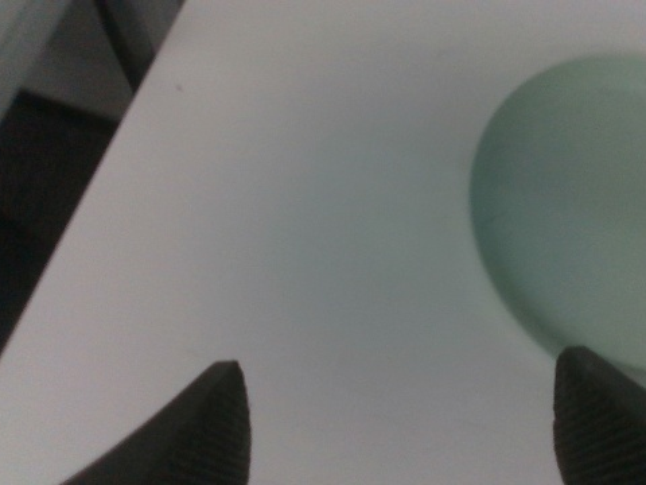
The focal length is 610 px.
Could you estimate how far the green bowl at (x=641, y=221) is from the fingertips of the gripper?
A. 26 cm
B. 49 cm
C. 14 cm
A. 26 cm
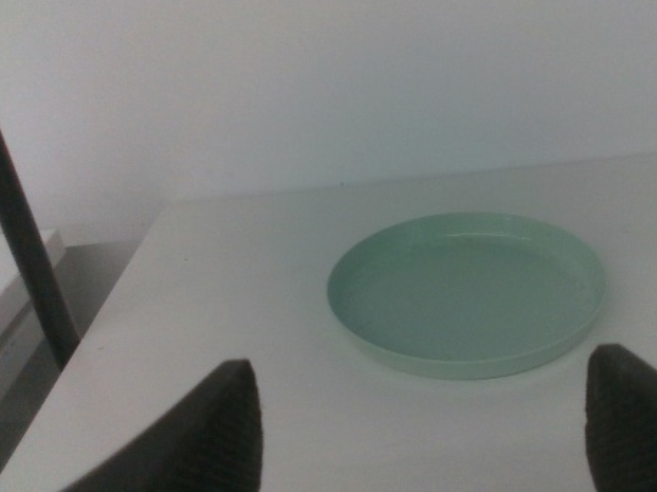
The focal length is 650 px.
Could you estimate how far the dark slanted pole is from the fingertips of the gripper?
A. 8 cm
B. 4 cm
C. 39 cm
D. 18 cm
C. 39 cm
